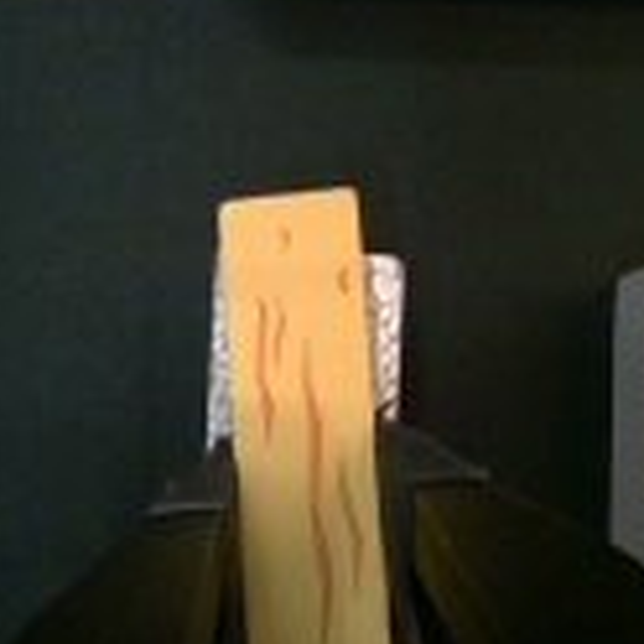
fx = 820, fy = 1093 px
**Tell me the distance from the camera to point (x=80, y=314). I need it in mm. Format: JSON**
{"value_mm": 179}

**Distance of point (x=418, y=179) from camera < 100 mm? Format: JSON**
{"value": false}

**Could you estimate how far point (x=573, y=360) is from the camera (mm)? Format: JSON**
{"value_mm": 188}

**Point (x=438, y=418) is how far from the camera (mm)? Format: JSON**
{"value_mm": 184}

